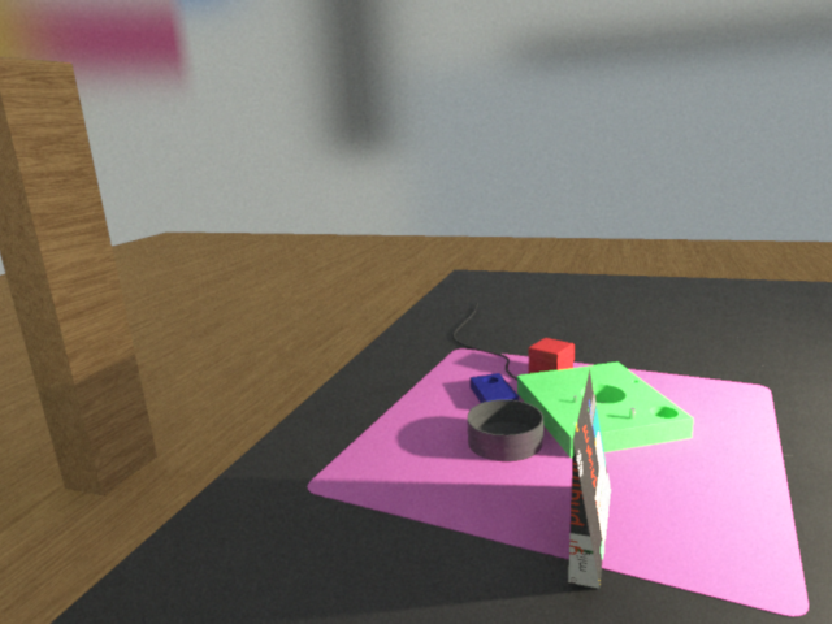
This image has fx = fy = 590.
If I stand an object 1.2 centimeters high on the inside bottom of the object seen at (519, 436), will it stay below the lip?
yes

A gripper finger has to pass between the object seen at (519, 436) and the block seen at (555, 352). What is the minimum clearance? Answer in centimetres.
10.8

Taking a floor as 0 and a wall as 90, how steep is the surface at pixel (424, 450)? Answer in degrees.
0

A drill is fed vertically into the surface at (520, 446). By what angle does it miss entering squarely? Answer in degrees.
90

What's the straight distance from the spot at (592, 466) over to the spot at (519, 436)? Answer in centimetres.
12.0

